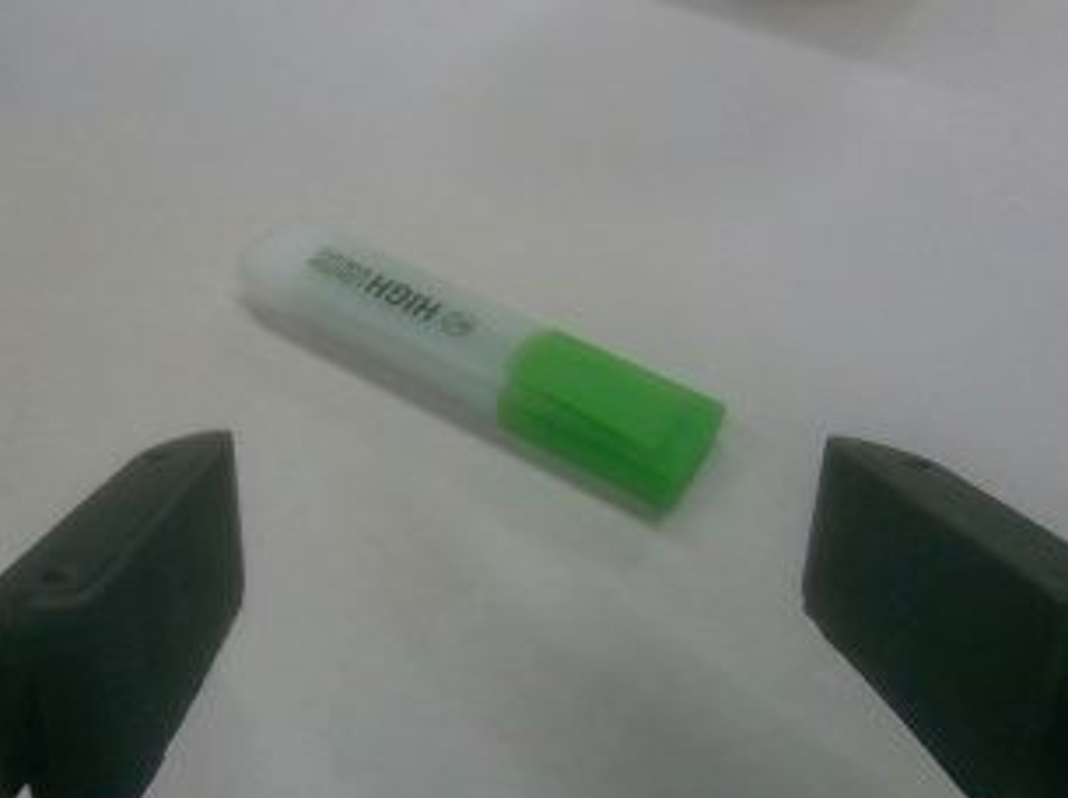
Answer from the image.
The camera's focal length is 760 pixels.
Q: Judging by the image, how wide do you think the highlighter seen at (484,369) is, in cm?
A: ~2.4 centimetres
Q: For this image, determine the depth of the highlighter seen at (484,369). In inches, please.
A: ~6.5 inches
